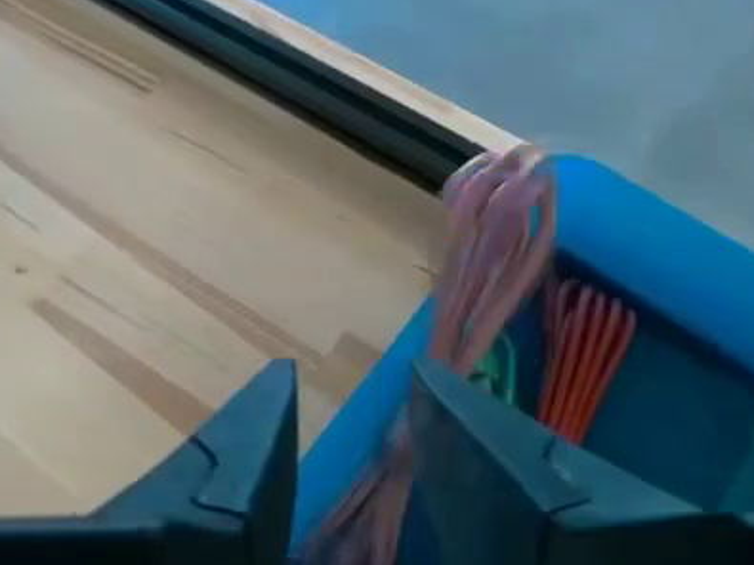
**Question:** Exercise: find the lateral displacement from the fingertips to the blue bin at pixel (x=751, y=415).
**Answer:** right by 149 mm

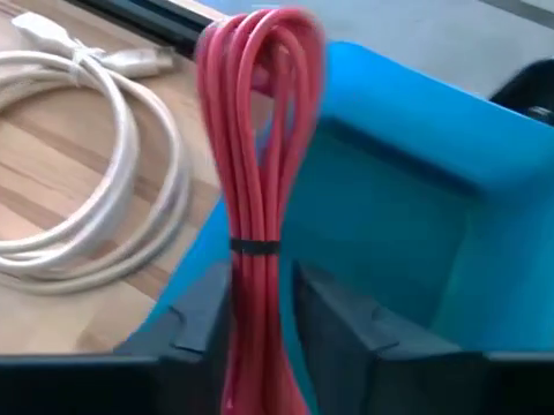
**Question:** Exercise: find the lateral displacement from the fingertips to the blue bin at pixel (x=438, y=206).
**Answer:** right by 105 mm

